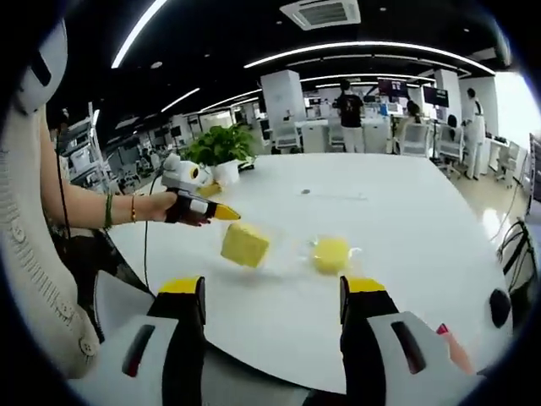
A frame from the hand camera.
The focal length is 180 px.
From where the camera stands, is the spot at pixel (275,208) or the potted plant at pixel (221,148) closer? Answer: The spot at pixel (275,208)
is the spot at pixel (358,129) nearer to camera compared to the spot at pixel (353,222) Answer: Nope
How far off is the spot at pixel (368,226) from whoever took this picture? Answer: 44.6 cm
